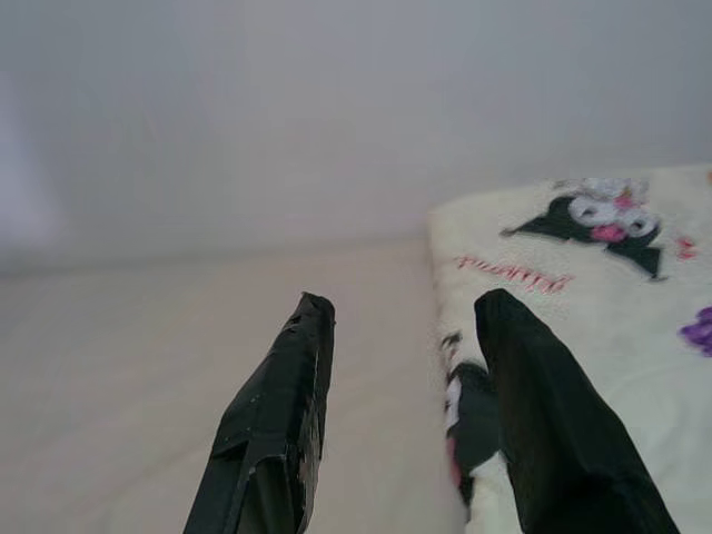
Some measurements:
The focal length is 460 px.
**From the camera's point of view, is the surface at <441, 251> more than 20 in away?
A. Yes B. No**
A

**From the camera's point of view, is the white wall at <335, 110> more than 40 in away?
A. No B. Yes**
A

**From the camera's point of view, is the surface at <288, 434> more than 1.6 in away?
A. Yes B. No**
A

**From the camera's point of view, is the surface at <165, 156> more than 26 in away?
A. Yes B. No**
A

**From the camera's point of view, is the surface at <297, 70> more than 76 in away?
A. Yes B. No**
B

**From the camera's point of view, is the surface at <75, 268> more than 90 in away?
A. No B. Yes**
A

